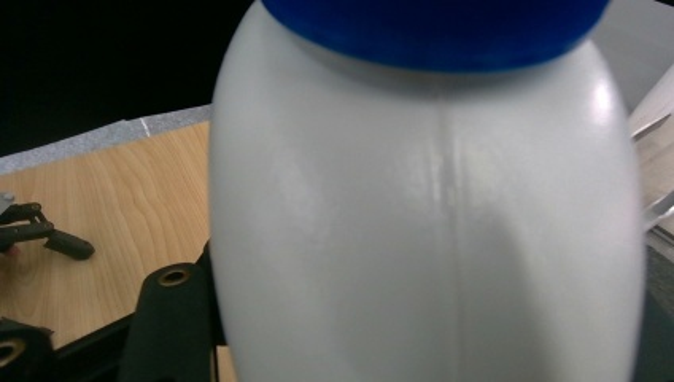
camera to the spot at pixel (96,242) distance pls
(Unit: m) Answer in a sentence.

From where the picture was taken, the spot at pixel (96,242) is about 0.379 meters away.

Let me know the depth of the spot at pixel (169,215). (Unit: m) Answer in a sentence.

In this image, the depth of the spot at pixel (169,215) is roughly 0.411 meters.

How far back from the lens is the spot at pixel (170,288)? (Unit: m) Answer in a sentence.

The z-distance from the camera to the spot at pixel (170,288) is 0.068 meters.

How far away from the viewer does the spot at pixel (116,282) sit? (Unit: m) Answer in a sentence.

The spot at pixel (116,282) is at a depth of 0.350 meters.

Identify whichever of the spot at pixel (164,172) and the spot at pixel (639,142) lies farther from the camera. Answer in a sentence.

Of the spot at pixel (164,172) and the spot at pixel (639,142), the one farther from the camera is the spot at pixel (639,142).

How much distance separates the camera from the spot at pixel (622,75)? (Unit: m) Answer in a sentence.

The spot at pixel (622,75) has a depth from the camera of 1.215 meters.

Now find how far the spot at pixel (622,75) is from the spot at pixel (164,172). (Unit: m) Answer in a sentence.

The real-world distance between the spot at pixel (164,172) and the spot at pixel (622,75) is approximately 1.509 meters.

